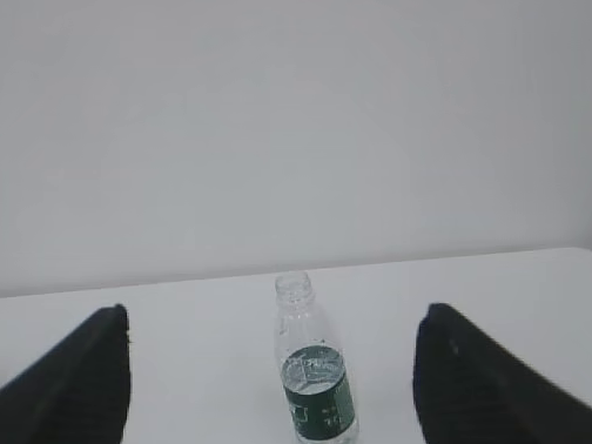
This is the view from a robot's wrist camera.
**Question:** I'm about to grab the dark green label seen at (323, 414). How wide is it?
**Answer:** 5.3 cm wide.

